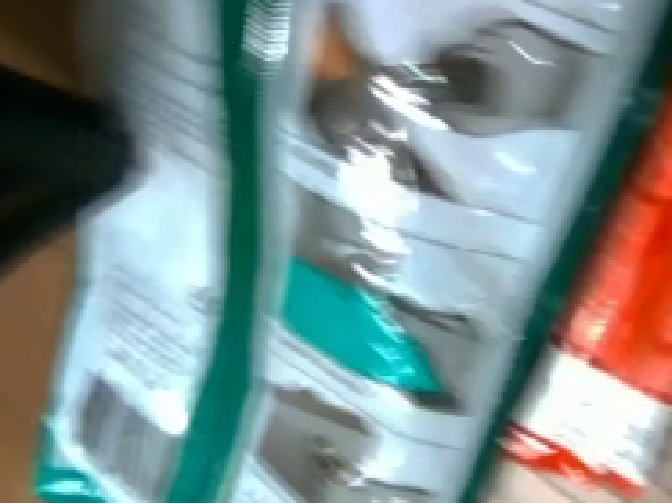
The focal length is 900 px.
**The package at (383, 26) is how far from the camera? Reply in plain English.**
The package at (383, 26) is at a depth of 18.9 centimetres.

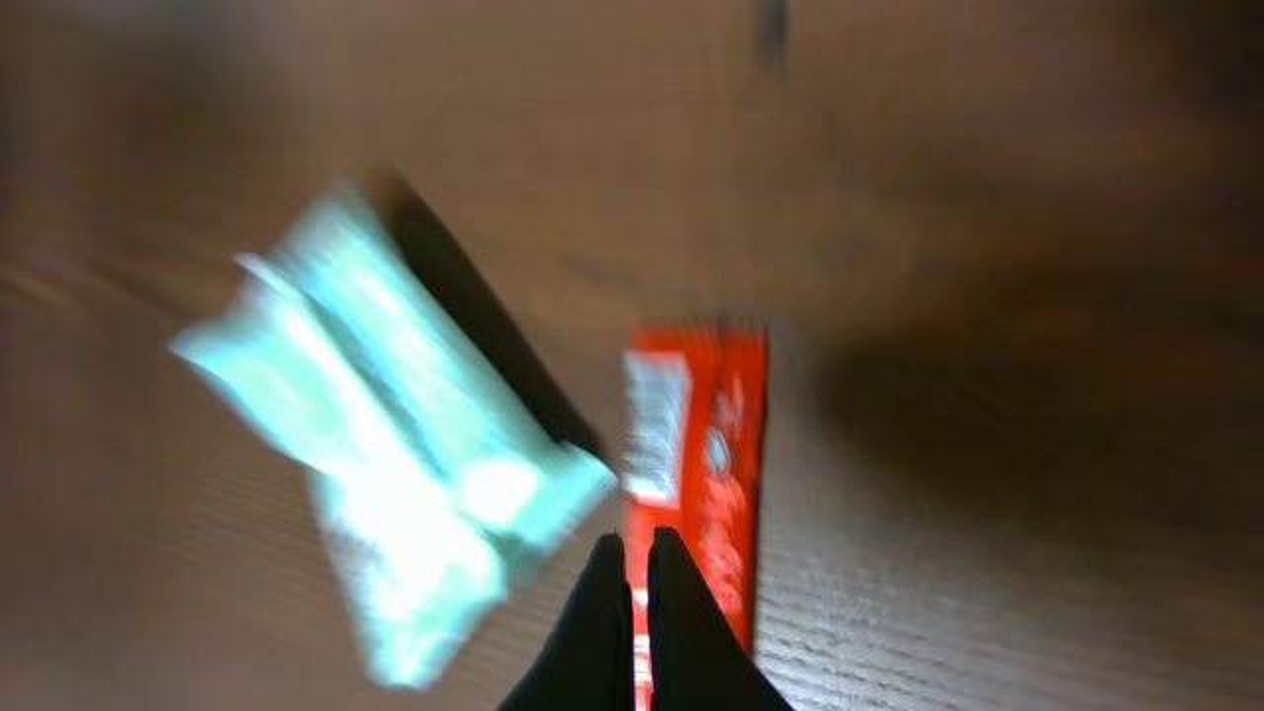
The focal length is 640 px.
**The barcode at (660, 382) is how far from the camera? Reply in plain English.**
The barcode at (660, 382) is at a depth of 16.9 centimetres.

